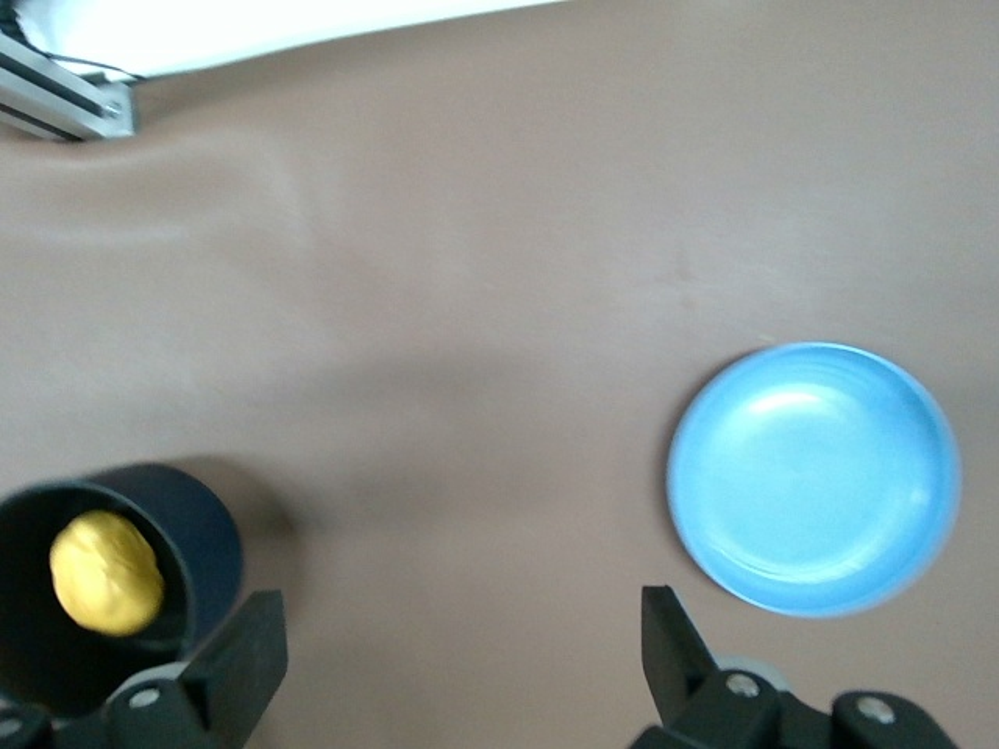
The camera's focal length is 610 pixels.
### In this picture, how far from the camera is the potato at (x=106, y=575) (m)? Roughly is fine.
0.44 meters

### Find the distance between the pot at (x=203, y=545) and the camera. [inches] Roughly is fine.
17 inches

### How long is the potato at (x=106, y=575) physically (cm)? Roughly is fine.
10 centimeters

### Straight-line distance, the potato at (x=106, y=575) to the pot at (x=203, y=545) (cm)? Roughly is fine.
8 centimeters

